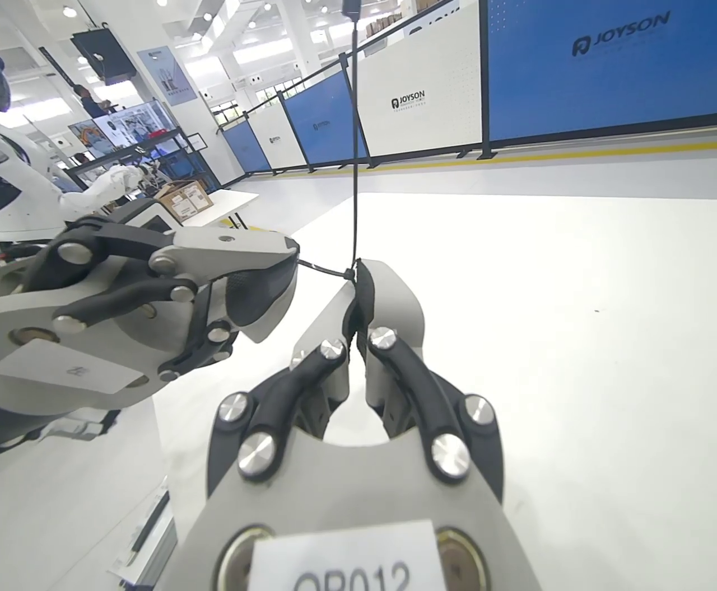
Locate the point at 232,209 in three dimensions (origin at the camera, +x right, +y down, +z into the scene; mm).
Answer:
(-699, -390, 1345)

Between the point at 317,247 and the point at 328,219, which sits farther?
the point at 328,219

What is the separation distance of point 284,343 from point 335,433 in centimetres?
14.2

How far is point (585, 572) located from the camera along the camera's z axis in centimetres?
12.9

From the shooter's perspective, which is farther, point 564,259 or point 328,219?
point 328,219

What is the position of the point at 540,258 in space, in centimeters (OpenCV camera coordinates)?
(21.2, -2.7, 30.1)

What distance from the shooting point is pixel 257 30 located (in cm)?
410.4

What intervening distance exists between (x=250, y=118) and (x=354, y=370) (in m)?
4.907

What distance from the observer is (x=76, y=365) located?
10.1 centimetres

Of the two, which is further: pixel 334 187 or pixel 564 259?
pixel 334 187

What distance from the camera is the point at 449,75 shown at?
2005 mm

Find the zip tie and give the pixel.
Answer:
(355, 140)

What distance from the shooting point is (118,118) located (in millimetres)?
3421

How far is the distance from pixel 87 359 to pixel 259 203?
12.025 feet

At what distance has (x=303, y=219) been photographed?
8.067 feet

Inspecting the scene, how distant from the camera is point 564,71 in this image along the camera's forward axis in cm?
160.2

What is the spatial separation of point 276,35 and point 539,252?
19.455ft

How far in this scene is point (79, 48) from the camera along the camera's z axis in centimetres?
318.0
